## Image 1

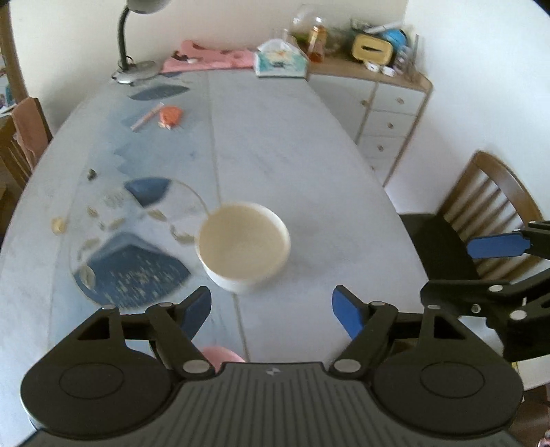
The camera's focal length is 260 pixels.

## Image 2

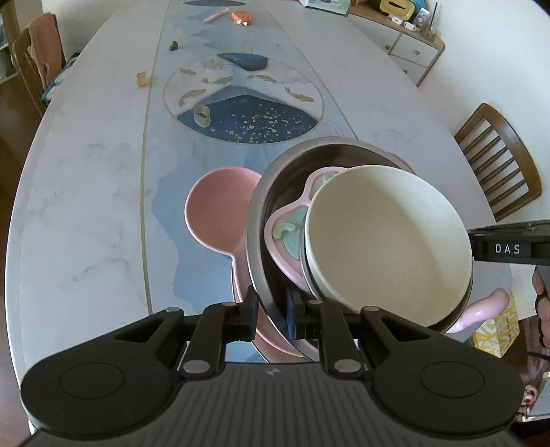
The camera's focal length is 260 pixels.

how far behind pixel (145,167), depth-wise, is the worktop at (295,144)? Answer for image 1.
The worktop at (295,144) sits 2.9 inches further back.
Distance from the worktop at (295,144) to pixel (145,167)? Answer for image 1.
Roughly 12.3 inches in a straight line.
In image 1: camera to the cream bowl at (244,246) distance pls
Around 14.2 inches.
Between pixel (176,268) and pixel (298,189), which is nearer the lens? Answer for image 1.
Pixel (176,268) is closer.
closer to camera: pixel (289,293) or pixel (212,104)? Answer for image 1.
Pixel (289,293) sits closer.
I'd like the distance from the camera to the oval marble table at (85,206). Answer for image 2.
Looks like 9.0 inches.
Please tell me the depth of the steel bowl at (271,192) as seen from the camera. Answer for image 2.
Its depth is about 6.7 inches.
